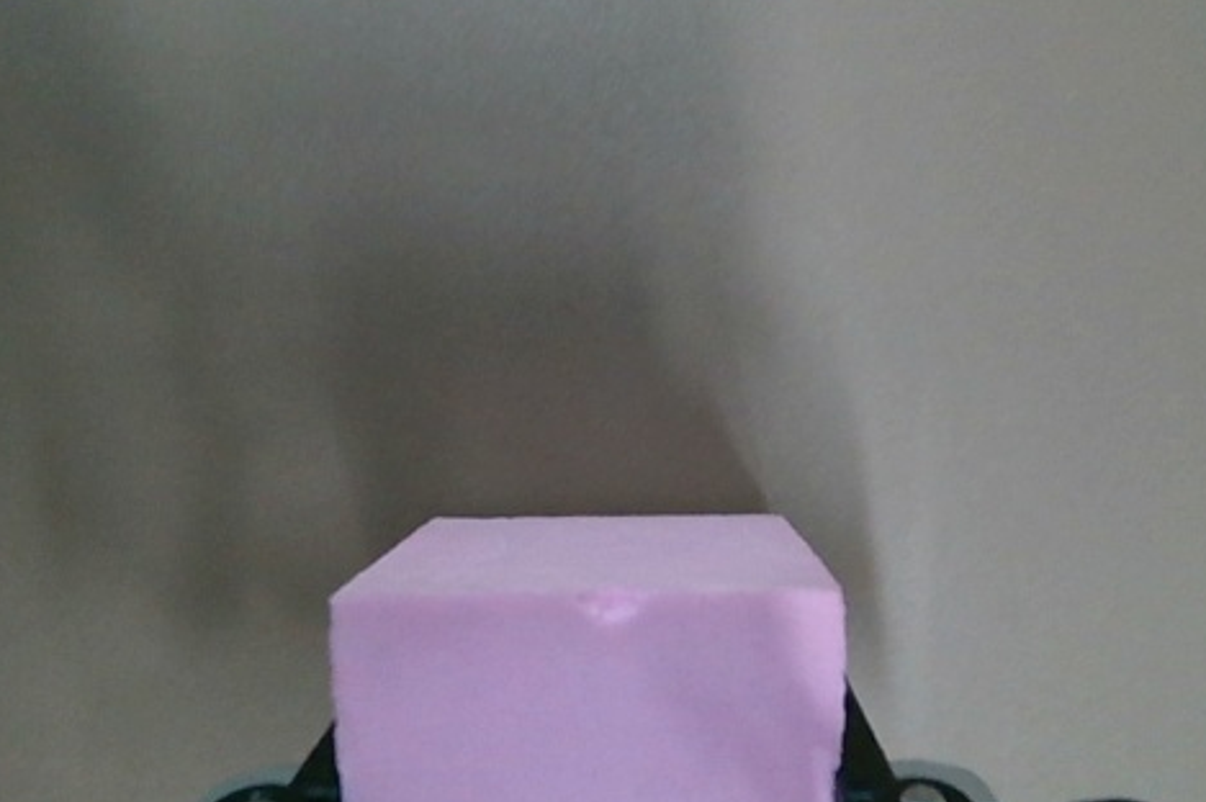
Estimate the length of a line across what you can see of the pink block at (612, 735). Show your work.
Actual span ≈ 5.9 cm
Endpoints: (338, 735), (839, 735)
Span in pixels = 839 − 338 = 501 px
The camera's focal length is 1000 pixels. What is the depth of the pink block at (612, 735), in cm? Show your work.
Depth = focal length × actual span / span in pixels = 1000 × 5.9 / 501 = 11.8 cm
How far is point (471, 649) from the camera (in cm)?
11.7
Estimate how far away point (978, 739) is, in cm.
18.7
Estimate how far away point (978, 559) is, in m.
0.189
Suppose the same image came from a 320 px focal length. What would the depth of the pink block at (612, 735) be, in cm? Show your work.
Depth = focal length × actual span / span in pixels = 320 × 5.9 / 501 = 3.8 cm
